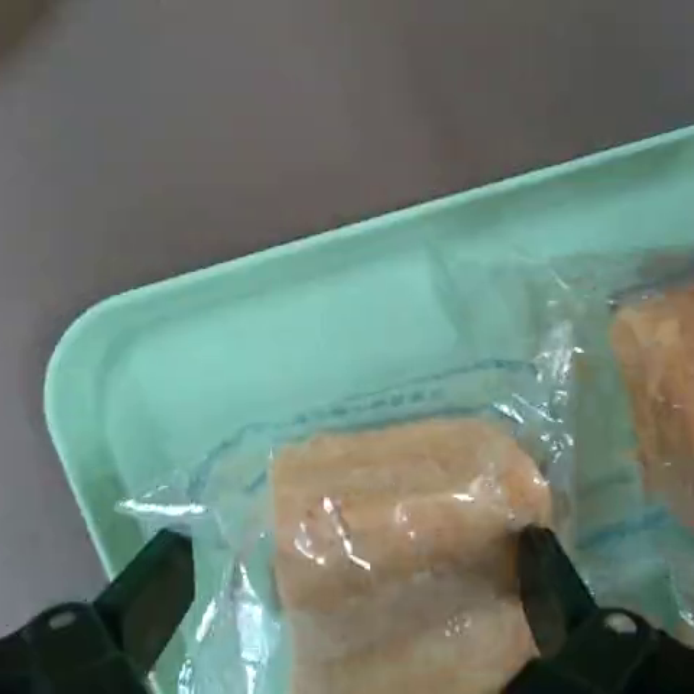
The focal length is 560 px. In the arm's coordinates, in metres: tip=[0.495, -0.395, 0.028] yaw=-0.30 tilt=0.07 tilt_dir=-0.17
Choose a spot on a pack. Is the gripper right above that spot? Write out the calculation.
Pack: at (402, 499)
Spot straight below the gripper: (360, 536)
Gap right in the picture ~ 0.010 m
Gap up in the picture ~ 0.018 m
Picture right, in the arm's axes = (cos(yaw), sin(yaw)) = (cos(-0.30), sin(-0.30)) = (0.955, -0.296)
Picture up, in the arm's axes = (-sin(yaw), cos(yaw)) = (0.296, 0.955)
Move = gap right * picture right + gap up * picture up = 0.010 * (0.955, -0.296) + 0.018 * (0.296, 0.955) = (0.015, 0.014) m
Target = tip + move = (0.495, -0.395) + (0.015, 0.014) = (0.510, -0.381) m
Length of the move = sqrt(0.015**2 + 0.014**2) = 0.021 m
Lined up (within 0.02 m)? 0.021 >= 0.02, so no
